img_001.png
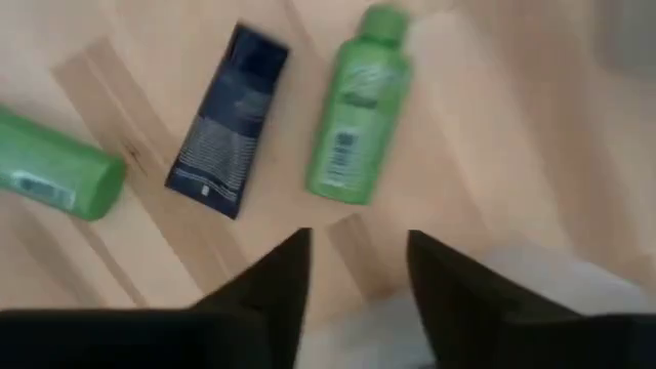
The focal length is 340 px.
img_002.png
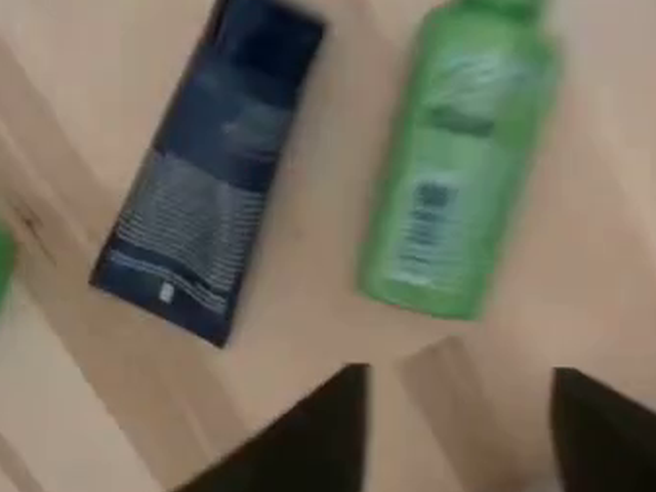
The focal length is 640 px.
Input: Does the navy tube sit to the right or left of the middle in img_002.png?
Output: left
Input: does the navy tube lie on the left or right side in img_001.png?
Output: left
